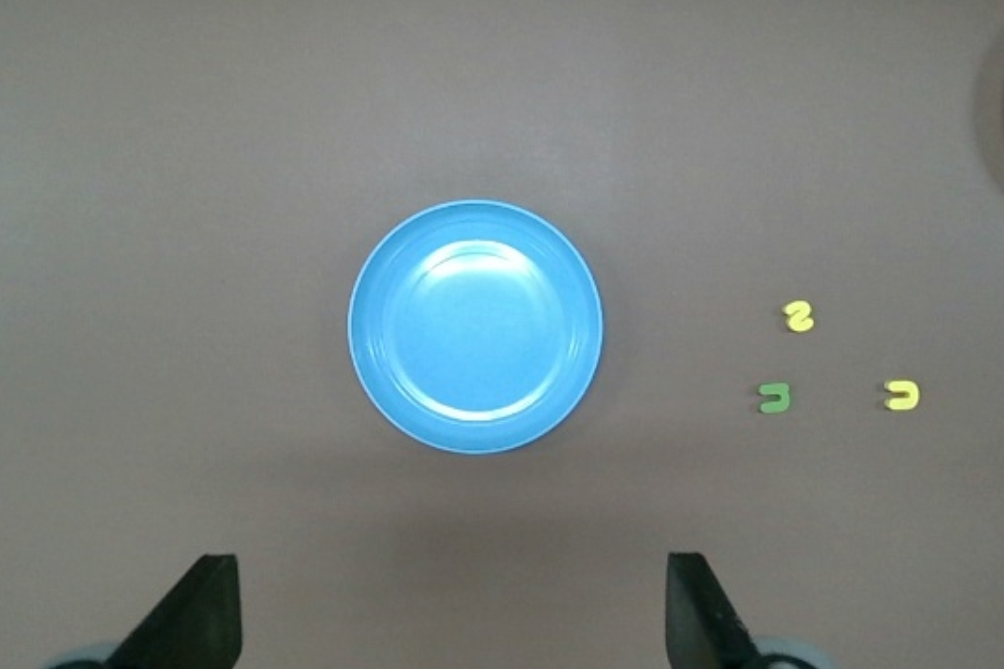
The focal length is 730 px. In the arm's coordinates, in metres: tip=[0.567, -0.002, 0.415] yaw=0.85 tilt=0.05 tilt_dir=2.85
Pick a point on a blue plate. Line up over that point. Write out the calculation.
Blue plate: at (477, 314)
Going straight down, the gripper lands at: (500, 349)
Gap right in the picture ~ -0.019 m
Gap up in the picture ~ 0.029 m
Picture right, in the arm's axes = (cos(yaw), sin(yaw)) = (cos(0.85), sin(0.85)) = (0.660, 0.751)
Picture up, in the arm's axes = (-sin(yaw), cos(yaw)) = (-0.751, 0.660)
Move = gap right * picture right + gap up * picture up = -0.019 * (0.660, 0.751) + 0.029 * (-0.751, 0.660) = (-0.034, 0.005) m
Goal = tip + move = (0.567, -0.002) + (-0.034, 0.005) = (0.533, 0.003) m
Length of the move = sqrt((-0.034)**2 + 0.005**2) = 0.034 m
Lined up before the move (within 0.02 m)? 0.034 >= 0.02, so no
